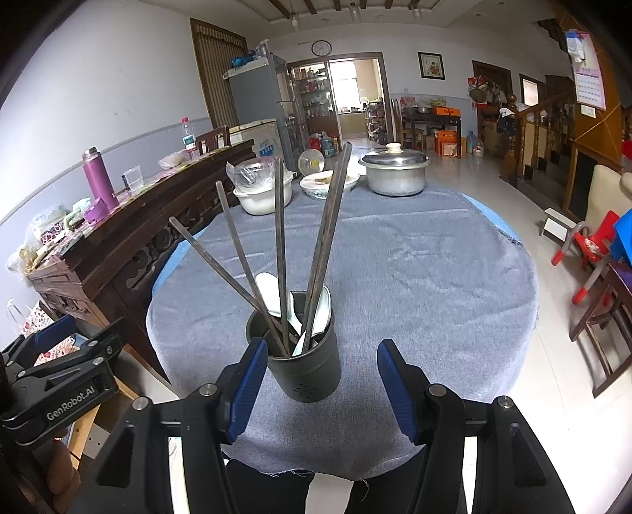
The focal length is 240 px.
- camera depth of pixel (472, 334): 10.8 inches
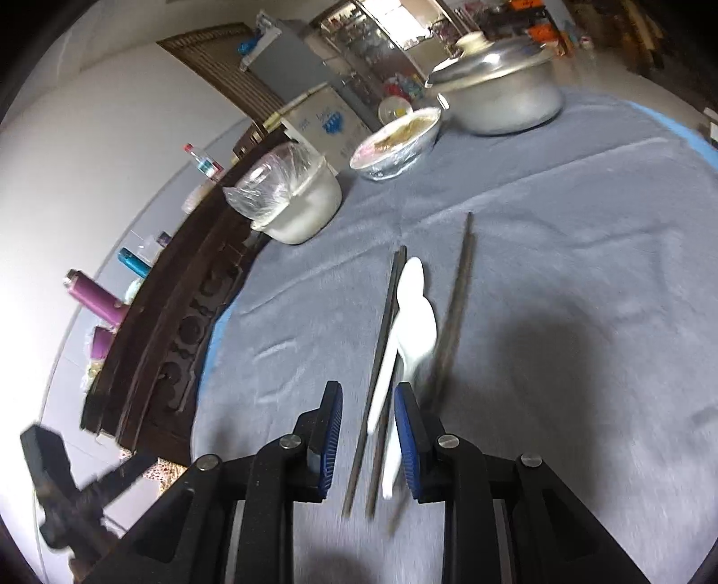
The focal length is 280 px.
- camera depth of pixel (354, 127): 77.1 inches
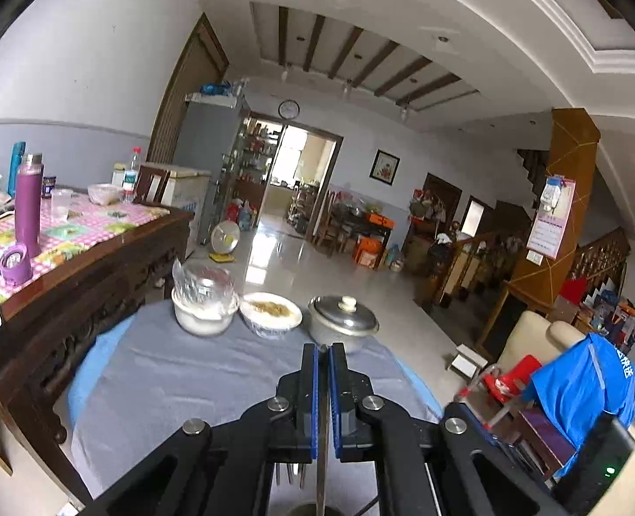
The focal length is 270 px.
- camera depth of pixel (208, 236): 119.1 inches
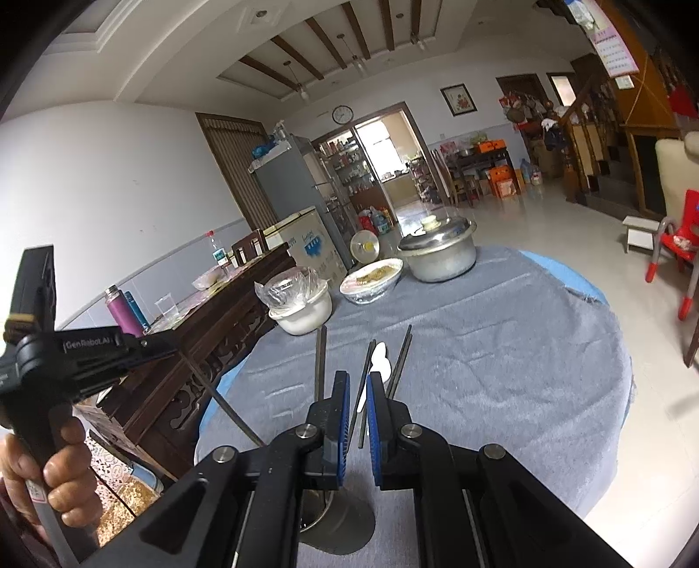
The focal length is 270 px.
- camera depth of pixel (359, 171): 174.7 inches
